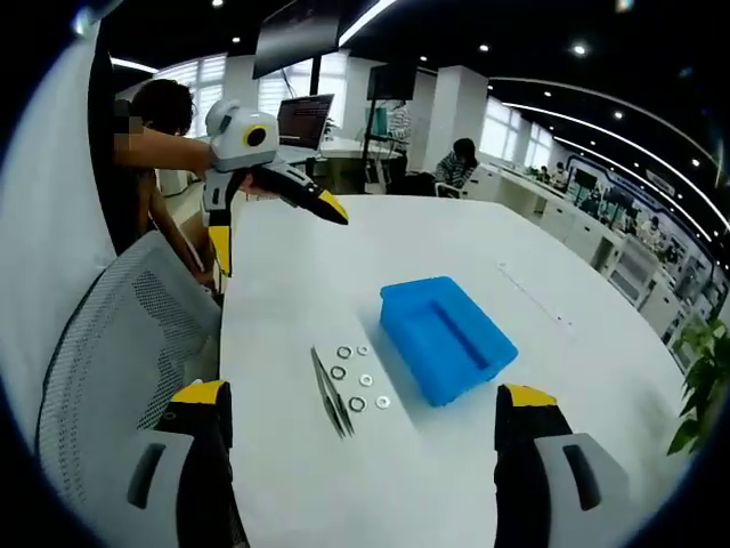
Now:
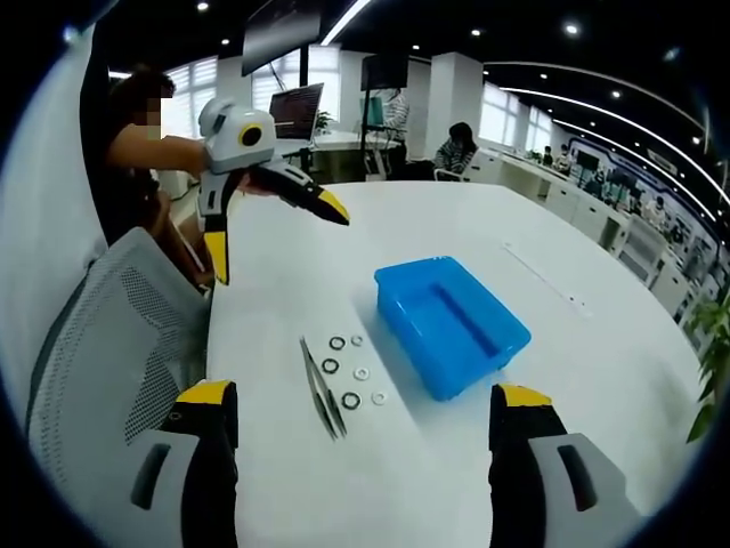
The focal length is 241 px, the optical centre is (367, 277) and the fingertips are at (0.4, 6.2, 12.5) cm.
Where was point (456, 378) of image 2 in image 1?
[451, 387]
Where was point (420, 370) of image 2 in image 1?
[419, 379]
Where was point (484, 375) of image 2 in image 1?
[475, 385]
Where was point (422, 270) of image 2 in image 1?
[422, 288]
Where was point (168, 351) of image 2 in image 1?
[176, 353]
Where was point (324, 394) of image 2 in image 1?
[334, 398]
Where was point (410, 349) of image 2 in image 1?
[409, 360]
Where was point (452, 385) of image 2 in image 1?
[447, 393]
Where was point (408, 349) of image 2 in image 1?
[408, 360]
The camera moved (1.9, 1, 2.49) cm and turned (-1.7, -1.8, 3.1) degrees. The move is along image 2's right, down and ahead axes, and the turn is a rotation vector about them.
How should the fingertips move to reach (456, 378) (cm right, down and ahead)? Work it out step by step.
In image 1: (451, 387)
Lens distortion: too large to triangulate
Depth ≈ 18.2 cm
Right of the camera ≈ 7.6 cm
Down from the camera ≈ 8.5 cm
From the fingertips = (right, down, depth) - fingertips = (7.6, 8.5, 18.2) - (0.4, 6.2, 12.5) = (7.2, 2.3, 5.7) cm
Would the fingertips close on that exact spot? no
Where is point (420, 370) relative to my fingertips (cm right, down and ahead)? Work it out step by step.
In image 1: (419, 379)
Lens distortion: too large to triangulate
Depth ≈ 23.5 cm
Right of the camera ≈ 5.5 cm
Down from the camera ≈ 9.7 cm
From the fingertips = (right, down, depth) - fingertips = (5.5, 9.7, 23.5) - (0.4, 6.2, 12.5) = (5.1, 3.5, 11.0) cm
Would the fingertips close on that exact spot? no
